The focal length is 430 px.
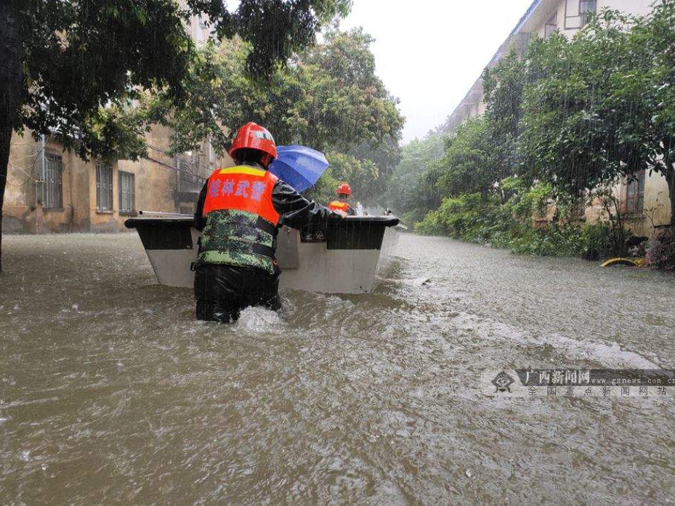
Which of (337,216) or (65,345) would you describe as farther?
(337,216)

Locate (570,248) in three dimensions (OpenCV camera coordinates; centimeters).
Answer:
(547, -10, 1023)

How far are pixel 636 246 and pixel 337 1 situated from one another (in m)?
7.74

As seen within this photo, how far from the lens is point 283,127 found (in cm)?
1309

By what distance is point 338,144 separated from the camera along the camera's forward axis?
15.9 metres

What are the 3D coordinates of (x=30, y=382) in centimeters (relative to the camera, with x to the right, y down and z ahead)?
(-140, 59, 198)

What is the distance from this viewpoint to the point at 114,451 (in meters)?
1.45

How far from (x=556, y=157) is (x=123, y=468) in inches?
348

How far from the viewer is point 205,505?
1.21 metres

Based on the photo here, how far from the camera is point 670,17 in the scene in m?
7.34

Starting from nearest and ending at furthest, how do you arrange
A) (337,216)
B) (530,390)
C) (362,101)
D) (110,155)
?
(530,390) < (337,216) < (110,155) < (362,101)

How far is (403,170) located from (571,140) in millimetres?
32552

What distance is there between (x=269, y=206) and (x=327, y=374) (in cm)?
136

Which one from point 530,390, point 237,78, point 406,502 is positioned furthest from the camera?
point 237,78

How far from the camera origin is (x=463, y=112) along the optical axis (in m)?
34.4

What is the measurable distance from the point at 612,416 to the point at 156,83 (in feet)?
24.0

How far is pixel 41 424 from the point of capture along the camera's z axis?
161 cm

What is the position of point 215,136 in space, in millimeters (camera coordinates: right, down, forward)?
(-3677, -3504, 13082)

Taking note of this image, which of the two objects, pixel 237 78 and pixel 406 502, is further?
pixel 237 78

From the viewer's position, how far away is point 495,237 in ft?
50.4

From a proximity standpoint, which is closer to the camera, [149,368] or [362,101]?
[149,368]

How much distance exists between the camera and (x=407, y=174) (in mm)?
38692

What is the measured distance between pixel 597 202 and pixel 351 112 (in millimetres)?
7821
